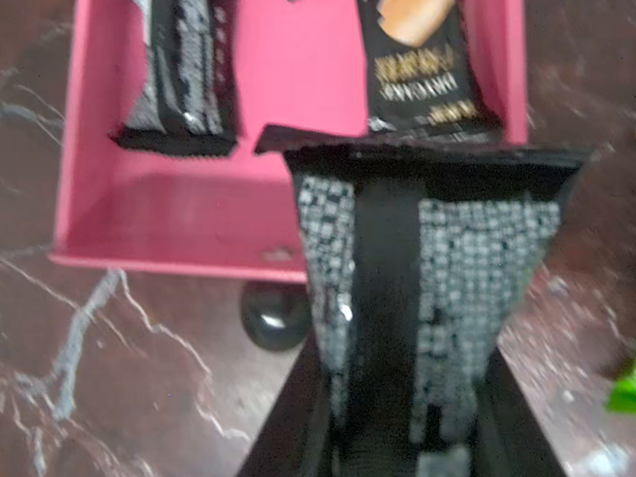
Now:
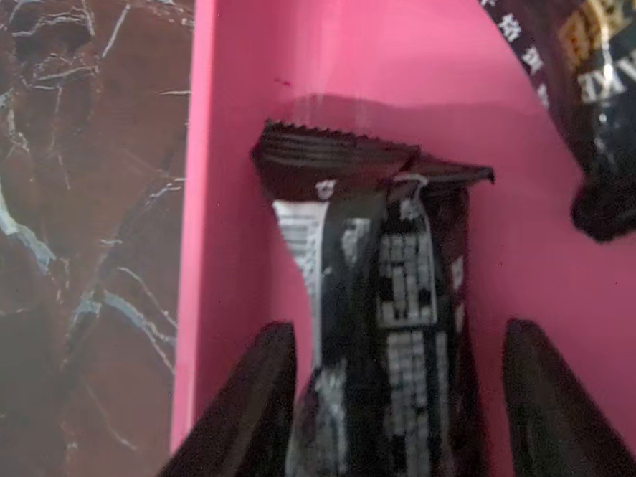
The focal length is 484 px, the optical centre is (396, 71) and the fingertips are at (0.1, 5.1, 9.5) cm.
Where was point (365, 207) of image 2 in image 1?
out of view
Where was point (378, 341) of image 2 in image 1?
[177, 38]
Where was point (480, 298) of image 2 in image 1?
[236, 33]
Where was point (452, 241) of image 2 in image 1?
[218, 0]
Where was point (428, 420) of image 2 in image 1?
[202, 74]
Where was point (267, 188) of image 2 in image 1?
out of view
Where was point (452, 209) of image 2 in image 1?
out of view
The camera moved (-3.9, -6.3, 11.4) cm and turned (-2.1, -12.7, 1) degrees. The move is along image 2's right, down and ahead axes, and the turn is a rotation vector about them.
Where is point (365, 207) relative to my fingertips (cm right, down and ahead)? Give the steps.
In image 1: out of view, so can't triangulate
Depth by eye ~ 8.3 cm
Right of the camera = (x - centre x) * depth / focal length = (365 - 396) * 8.3 / 484 = -0.5 cm
Down from the camera = (y - centre y) * depth / focal length = (207 - 71) * 8.3 / 484 = 2.3 cm
From the fingertips = (right, down, depth) - fingertips = (-0.5, 2.3, 8.3) - (0.1, 5.1, 9.5) = (-0.6, -2.8, -1.2) cm
Would the fingertips close on that exact spot? no
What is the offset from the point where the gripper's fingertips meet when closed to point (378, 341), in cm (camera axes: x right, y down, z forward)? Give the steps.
In image 1: (177, 38)
Lens distortion: small
With the camera's turn undone = (177, 38) rotated by (2.1, 12.7, -1) degrees = (295, 26)
Shift in y = 26 - 341 = -315 px
Pixels from centre = 26 - 71 = -45 px
Depth = (focal length * move down - pixels from centre * move ahead) / shift = (484 * (-6.3) - (-45) * 11.4) / (-315) = (-3049.2 - (-513)) / (-315) = -2536.2 / (-315) = 8.1 cm
Right of the camera ~ -0.3 cm
Down from the camera ~ 4.2 cm
From the fingertips = (right, down, depth) - fingertips = (-0.3, 4.2, 8.1) - (0.1, 5.1, 9.5) = (-0.4, -0.9, -1.4) cm
Would the fingertips close on that exact spot? maybe
